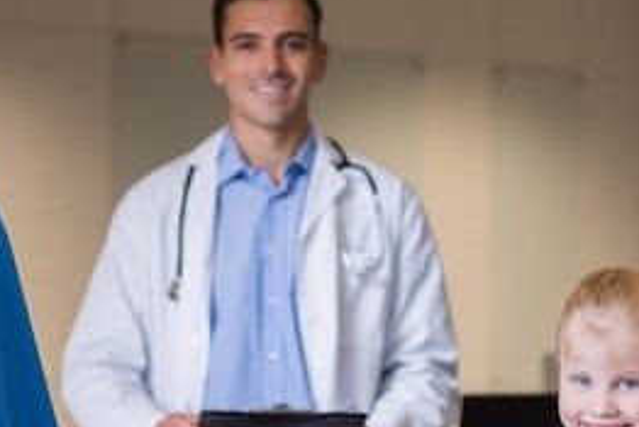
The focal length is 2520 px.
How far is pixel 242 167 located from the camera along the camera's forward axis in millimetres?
4301

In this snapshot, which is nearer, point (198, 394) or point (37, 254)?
point (198, 394)

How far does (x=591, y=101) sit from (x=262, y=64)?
5771 mm

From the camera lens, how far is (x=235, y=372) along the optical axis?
13.8 ft

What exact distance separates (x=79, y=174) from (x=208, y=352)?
14.0 ft

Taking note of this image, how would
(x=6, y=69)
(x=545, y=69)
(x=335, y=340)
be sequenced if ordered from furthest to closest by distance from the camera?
(x=545, y=69) → (x=6, y=69) → (x=335, y=340)

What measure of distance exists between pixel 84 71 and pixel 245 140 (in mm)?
4197

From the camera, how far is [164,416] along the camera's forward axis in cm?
414

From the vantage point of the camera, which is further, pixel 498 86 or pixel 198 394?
pixel 498 86

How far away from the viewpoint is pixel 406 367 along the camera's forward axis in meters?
4.28

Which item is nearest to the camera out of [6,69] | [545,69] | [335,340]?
[335,340]

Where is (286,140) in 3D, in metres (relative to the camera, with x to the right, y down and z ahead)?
(-0.06, -0.12, 4.30)

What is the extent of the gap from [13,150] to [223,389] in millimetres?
4173

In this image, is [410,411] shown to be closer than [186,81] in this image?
Yes

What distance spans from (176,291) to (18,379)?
1.68m

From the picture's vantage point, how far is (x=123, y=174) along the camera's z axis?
8542 mm

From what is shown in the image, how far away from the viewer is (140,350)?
4302mm

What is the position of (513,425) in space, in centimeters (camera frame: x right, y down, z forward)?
(42, 46, 545)

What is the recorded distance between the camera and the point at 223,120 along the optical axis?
875cm

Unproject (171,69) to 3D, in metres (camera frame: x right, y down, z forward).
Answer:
(-0.50, -0.49, 8.64)

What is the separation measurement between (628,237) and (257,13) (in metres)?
5.90

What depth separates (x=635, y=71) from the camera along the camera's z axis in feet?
33.0

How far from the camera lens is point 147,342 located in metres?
4.31
